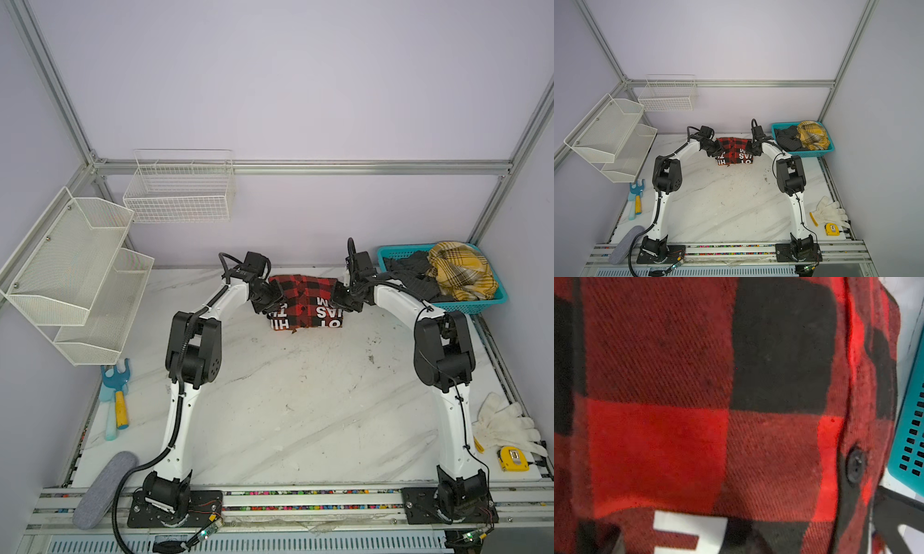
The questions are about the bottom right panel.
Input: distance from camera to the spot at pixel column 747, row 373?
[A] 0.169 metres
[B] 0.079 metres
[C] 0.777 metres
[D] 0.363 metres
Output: [B] 0.079 metres
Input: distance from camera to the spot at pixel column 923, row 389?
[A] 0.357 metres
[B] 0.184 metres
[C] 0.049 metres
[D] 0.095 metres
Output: [A] 0.357 metres
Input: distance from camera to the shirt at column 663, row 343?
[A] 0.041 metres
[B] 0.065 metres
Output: [B] 0.065 metres
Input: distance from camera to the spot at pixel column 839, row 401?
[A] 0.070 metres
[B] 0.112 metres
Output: [B] 0.112 metres
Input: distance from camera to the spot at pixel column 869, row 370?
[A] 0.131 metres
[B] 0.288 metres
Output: [A] 0.131 metres
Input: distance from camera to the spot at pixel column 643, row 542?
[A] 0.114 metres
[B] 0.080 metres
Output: [B] 0.080 metres
